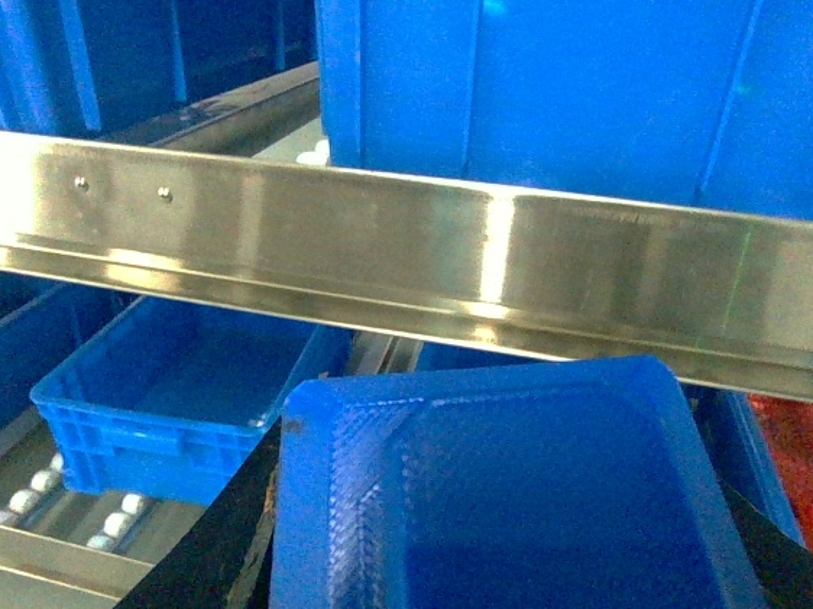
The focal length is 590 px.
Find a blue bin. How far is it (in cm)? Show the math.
Location: (527, 488)
Endpoints: (279, 484), (718, 484)
Span in the image = 718 − 279 = 439 px
True span ≈ 4.9 cm
Depth = focal length × true span ÷ span in the image = 590 × 4.9 ÷ 439 = 6.6 cm
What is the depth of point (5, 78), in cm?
35.7
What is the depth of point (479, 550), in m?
0.06
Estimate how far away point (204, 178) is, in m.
0.33
